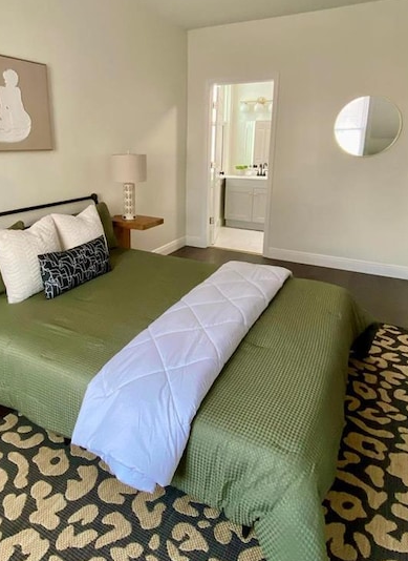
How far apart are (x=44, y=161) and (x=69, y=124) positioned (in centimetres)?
42

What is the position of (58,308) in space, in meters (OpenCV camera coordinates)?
(-0.86, 0.15, 2.24)

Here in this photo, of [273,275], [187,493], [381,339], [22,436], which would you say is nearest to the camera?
[187,493]

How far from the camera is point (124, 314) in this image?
2199 mm

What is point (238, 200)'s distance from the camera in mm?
6296

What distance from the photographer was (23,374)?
184cm

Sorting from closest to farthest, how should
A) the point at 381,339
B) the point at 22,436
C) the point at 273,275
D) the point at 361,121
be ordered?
the point at 22,436 < the point at 273,275 < the point at 381,339 < the point at 361,121

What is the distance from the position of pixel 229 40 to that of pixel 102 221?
2861mm

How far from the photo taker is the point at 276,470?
1.41m

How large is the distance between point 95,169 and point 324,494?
2.97 metres

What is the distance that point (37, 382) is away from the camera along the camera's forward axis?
181 centimetres

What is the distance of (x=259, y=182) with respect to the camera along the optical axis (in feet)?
19.7

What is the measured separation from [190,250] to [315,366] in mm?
3575

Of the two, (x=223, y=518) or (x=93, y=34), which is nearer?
(x=223, y=518)

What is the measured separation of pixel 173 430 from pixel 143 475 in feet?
0.77

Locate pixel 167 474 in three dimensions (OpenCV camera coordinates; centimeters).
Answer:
(-14, 67, 151)

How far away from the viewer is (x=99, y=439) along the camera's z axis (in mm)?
1602

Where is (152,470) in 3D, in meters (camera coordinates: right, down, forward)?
(-0.20, 0.66, 1.52)

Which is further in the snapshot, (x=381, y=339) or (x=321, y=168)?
(x=321, y=168)

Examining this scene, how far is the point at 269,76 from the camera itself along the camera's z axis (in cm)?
427

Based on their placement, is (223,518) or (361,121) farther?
(361,121)

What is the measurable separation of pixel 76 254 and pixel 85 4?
215cm

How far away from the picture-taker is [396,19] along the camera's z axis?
3629mm
